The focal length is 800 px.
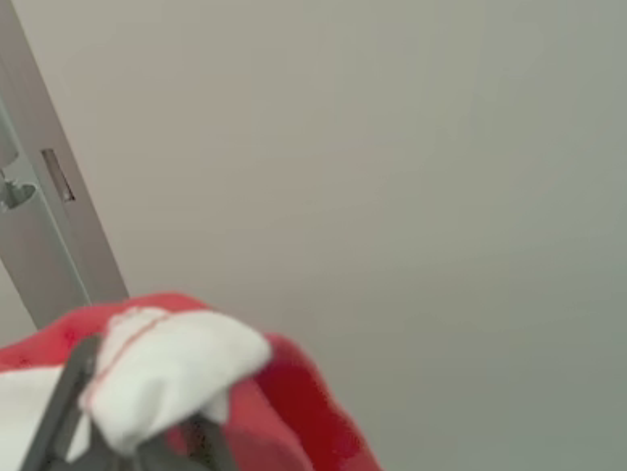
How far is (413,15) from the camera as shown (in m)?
0.380

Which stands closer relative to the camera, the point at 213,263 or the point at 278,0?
the point at 278,0

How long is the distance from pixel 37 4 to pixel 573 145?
26.0cm

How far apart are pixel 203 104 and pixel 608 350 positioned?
24.5cm

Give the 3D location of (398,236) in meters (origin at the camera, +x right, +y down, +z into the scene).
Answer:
(0.042, 0.001, 0.437)

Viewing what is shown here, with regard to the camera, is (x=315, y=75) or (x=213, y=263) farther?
(x=213, y=263)

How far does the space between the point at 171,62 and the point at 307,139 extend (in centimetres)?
7.7

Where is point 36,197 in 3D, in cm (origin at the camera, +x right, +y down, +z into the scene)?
(-15.7, -2.3, 44.4)

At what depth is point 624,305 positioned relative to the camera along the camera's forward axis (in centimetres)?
44.7

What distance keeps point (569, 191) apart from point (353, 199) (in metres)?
0.097

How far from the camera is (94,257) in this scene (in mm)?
462

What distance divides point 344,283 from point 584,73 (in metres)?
0.150

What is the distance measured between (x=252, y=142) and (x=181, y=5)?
3.02 inches

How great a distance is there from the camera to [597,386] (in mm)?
474

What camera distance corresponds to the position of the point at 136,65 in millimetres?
399

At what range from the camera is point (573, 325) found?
0.455 metres

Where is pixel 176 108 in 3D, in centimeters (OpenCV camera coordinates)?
(-6.9, -6.5, 40.9)

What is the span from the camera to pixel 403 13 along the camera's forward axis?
380 mm

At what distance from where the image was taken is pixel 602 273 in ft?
1.440

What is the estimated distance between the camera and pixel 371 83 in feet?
1.303
